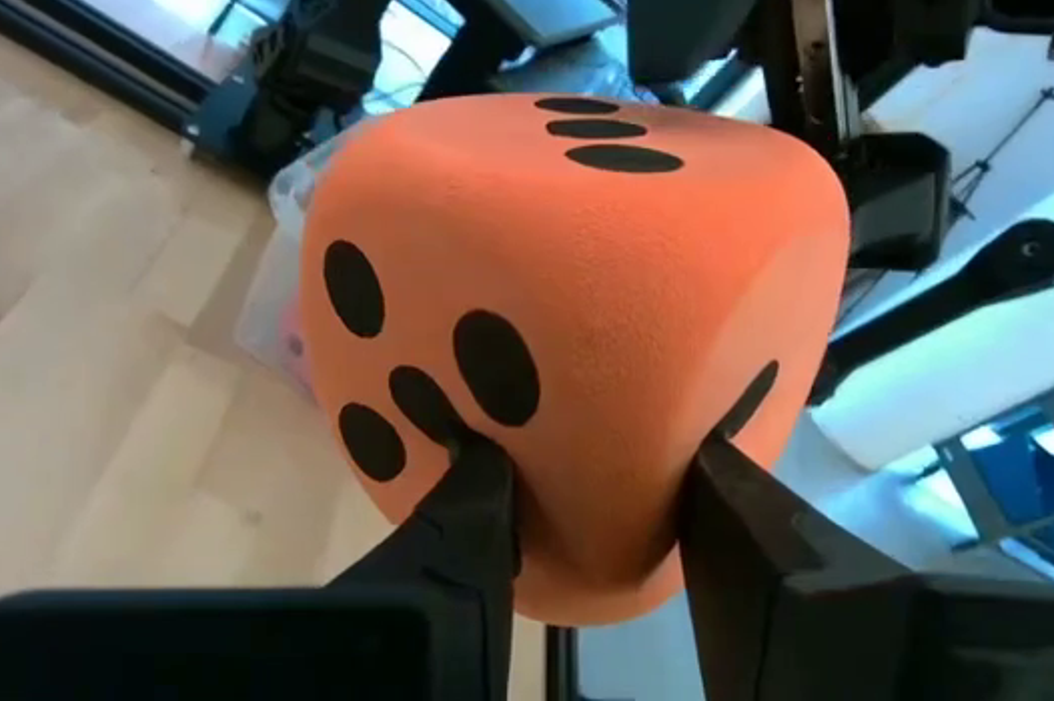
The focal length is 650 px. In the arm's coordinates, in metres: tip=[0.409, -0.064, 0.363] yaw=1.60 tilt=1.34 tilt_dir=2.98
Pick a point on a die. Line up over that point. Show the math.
Die: at (568, 321)
Spot straight below the gripper: (572, 461)
Error right in the picture: about -0.021 m
Error up in the picture: about -0.004 m
Picture right, in the arm's axes = (cos(yaw), sin(yaw)) = (cos(1.60), sin(1.60)) = (-0.029, 1.000)
Picture up, in the arm's axes = (-sin(yaw), cos(yaw)) = (-1.000, -0.029)
Move = error right * picture right + error up * picture up = -0.021 * (-0.029, 1.000) + (-0.004) * (-1.000, -0.029) = (0.005, -0.021) m
New position = tip + move = (0.409, -0.064) + (0.005, -0.021) = (0.414, -0.085) m
Distance to move = sqrt(0.005^2 + (-0.021)^2) = 0.022 m
Lined up before the move (within 0.02 m)? 0.022 >= 0.02, so no
